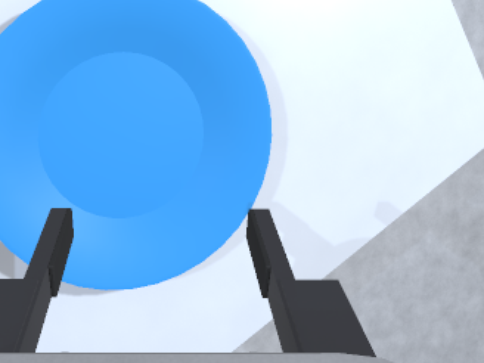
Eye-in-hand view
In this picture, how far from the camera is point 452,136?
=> 39.5 centimeters.
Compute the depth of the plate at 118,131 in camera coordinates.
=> 28.2 centimeters.
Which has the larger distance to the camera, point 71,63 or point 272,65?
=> Point 272,65.
